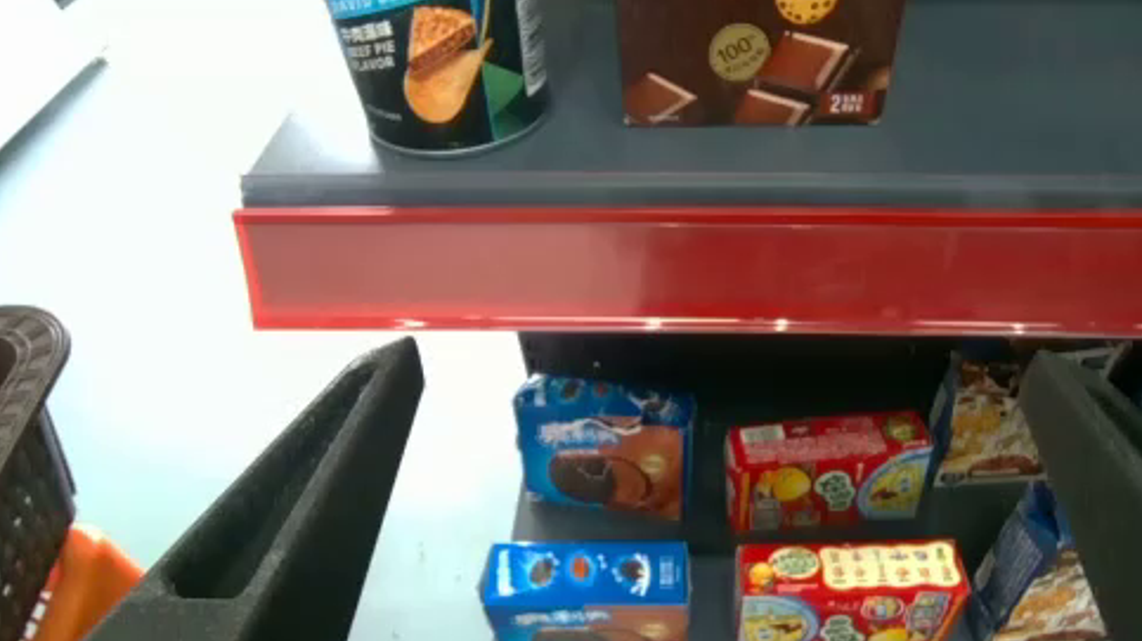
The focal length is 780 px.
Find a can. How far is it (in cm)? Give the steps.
Location: (440, 39)
Edges: (351, 68), (542, 68)
Apparent size = 542 − 351 = 191 px
True size ≈ 5.8 cm
Depth = focal length × true size / apparent size = 780 × 5.8 / 191 = 23.7 cm
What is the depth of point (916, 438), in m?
0.57
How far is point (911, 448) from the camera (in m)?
0.56
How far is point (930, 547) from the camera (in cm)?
51.1
